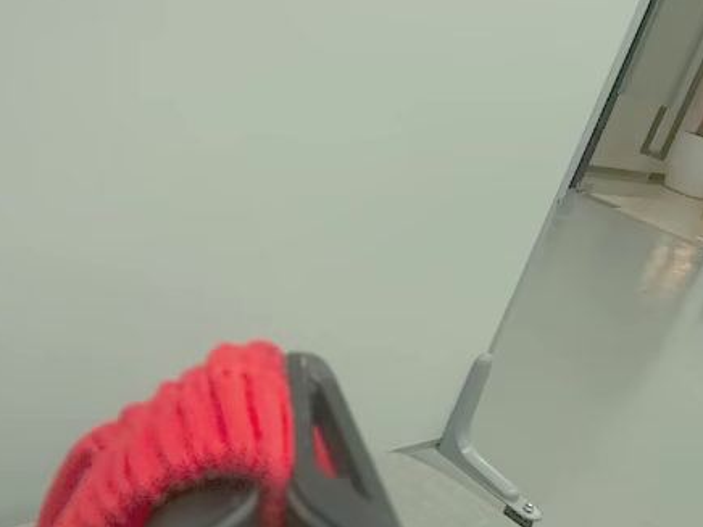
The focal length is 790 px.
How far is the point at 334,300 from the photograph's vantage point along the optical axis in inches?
38.69

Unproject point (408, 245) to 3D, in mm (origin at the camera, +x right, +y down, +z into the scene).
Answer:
(73, -22, 1035)

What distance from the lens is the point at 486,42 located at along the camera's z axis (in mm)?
970

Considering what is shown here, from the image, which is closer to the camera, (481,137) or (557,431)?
(481,137)

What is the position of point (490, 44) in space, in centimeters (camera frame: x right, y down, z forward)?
(16.2, -25.6, 97.7)

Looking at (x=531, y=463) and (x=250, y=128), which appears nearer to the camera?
(x=250, y=128)

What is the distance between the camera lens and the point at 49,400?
753 mm

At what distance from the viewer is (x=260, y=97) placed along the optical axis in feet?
2.564

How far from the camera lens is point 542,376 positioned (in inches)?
81.86

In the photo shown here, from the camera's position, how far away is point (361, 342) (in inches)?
41.61

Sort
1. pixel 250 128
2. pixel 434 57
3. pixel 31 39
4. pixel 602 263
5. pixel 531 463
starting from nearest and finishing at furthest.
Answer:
pixel 31 39 → pixel 250 128 → pixel 434 57 → pixel 531 463 → pixel 602 263

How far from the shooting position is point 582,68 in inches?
44.13

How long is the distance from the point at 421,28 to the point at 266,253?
0.964 ft

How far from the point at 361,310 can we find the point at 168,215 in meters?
0.345

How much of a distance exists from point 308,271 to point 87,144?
0.332 m

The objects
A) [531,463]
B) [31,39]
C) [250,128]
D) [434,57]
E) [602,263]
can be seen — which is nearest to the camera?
[31,39]

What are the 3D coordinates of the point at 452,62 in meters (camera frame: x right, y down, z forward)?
(0.114, -0.230, 0.945)

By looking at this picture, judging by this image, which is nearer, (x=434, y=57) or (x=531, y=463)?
(x=434, y=57)

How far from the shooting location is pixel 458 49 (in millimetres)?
944

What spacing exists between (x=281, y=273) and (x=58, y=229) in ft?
0.936

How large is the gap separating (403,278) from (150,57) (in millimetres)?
488

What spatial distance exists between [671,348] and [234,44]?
7.195 ft

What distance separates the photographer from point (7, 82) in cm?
60.5
